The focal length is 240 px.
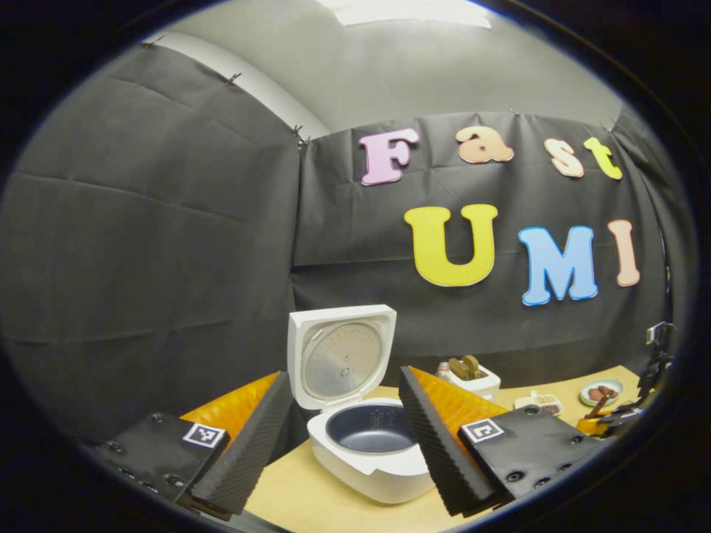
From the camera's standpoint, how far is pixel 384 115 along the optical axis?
257.0cm

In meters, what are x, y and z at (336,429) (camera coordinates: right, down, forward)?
(-0.036, 0.406, 0.401)

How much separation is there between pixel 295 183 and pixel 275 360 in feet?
3.28

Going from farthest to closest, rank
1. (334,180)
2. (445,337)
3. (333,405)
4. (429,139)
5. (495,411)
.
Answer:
(334,180), (429,139), (445,337), (333,405), (495,411)

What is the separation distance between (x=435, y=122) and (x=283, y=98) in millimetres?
2407

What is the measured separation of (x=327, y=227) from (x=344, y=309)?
0.67 m

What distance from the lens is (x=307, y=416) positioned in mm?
883

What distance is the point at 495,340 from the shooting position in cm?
70.9

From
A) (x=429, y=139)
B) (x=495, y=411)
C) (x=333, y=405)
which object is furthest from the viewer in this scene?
(x=429, y=139)

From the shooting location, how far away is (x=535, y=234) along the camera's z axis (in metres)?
0.69

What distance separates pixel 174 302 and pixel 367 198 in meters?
0.87

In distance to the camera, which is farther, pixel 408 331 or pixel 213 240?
pixel 408 331

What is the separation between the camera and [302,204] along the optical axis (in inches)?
45.37

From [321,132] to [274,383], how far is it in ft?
12.41

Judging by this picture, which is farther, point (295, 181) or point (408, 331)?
point (295, 181)

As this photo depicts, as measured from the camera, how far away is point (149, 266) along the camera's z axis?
45.5 cm

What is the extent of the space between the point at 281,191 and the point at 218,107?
577 mm

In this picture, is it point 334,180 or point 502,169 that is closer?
point 502,169

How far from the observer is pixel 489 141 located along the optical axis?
79.1cm

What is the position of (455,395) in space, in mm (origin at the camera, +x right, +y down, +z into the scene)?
(55, 79, 103)

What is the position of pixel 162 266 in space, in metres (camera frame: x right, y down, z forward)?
(-0.532, -0.003, 0.495)

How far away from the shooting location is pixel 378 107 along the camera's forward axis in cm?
245.2

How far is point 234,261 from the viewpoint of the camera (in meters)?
0.76
